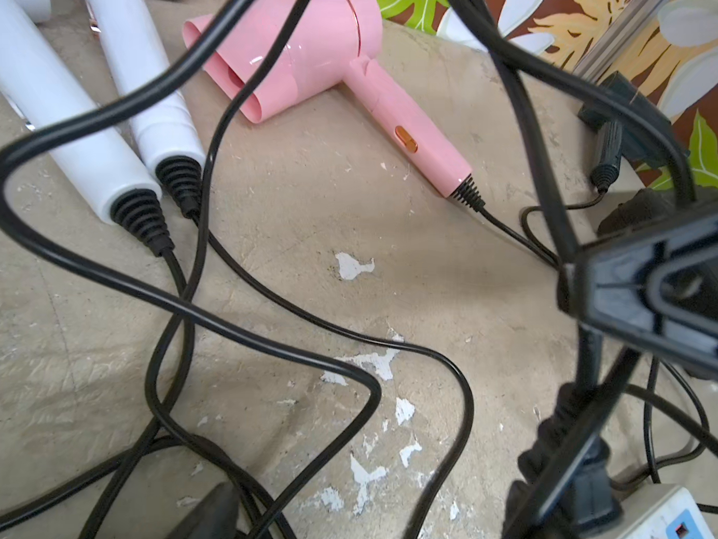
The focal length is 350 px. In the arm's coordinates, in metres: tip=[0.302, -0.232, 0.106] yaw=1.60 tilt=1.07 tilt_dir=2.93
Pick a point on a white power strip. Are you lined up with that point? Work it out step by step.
White power strip: at (660, 537)
Spot straight below the gripper: (297, 517)
Offset right in the image ≈ 0.222 m
Offset up in the image ≈ -0.007 m
Image right, in the arm's axes = (cos(yaw), sin(yaw)) = (cos(1.60), sin(1.60)) = (-0.029, 1.000)
Image up, in the arm's axes = (-sin(yaw), cos(yaw)) = (-1.000, -0.029)
Move = offset right * image right + offset up * image up = 0.222 * (-0.029, 1.000) + (-0.007) * (-1.000, -0.029) = (0.001, 0.222) m
Target = tip + move = (0.302, -0.232) + (0.001, 0.222) = (0.303, -0.010) m
Length of the move = sqrt(0.001^2 + 0.222^2) = 0.222 m
Lined up (within 0.02 m)? 0.222 >= 0.02, so no
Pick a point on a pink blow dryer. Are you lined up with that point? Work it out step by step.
Pink blow dryer: at (334, 44)
Spot straight below the gripper: (297, 517)
Offset right in the image ≈ -0.019 m (as if seen from straight overhead; perspective puts the point's pixel right of the landing spot)
Offset up in the image ≈ 0.297 m
Image right, in the arm's axes = (cos(yaw), sin(yaw)) = (cos(1.60), sin(1.60)) = (-0.029, 1.000)
Image up, in the arm's axes = (-sin(yaw), cos(yaw)) = (-1.000, -0.029)
Move = offset right * image right + offset up * image up = -0.019 * (-0.029, 1.000) + 0.297 * (-1.000, -0.029) = (-0.296, -0.028) m
Target = tip + move = (0.302, -0.232) + (-0.296, -0.028) = (0.006, -0.260) m
Length of the move = sqrt((-0.296)^2 + (-0.028)^2) = 0.297 m
Lined up (within 0.02 m)? 0.297 >= 0.02, so no
